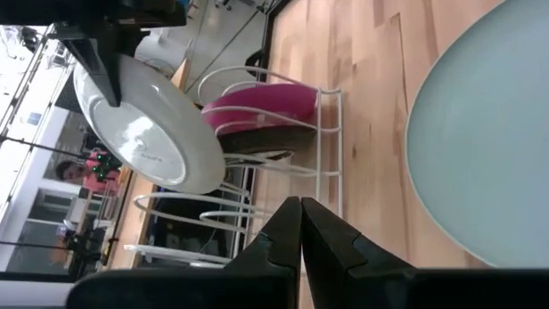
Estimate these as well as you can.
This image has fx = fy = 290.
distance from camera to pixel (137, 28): 285 millimetres
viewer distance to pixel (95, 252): 2426 millimetres
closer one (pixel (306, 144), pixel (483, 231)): pixel (483, 231)
